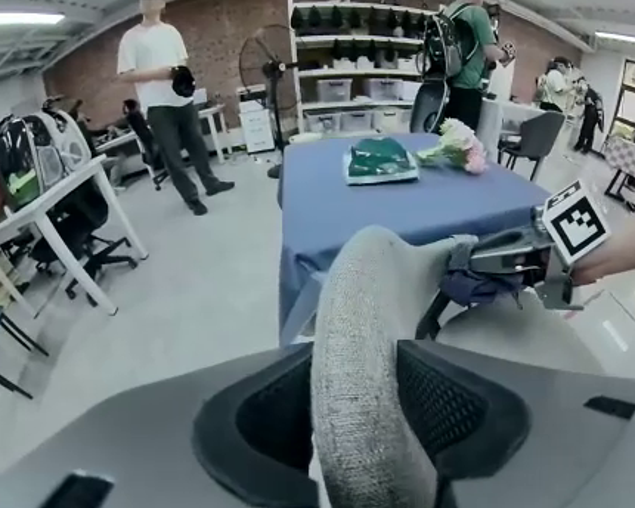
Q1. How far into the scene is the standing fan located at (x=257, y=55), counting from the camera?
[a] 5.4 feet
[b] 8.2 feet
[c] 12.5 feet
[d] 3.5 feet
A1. b

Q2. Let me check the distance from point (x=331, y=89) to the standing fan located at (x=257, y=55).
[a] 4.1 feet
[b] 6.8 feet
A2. a

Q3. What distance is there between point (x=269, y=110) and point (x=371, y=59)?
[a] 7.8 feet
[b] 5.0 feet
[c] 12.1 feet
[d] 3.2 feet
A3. b

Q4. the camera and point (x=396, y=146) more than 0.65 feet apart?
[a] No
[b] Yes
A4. b

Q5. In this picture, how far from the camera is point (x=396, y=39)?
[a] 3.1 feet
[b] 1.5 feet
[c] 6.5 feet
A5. c

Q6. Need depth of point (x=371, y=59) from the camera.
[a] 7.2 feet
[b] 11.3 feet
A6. a

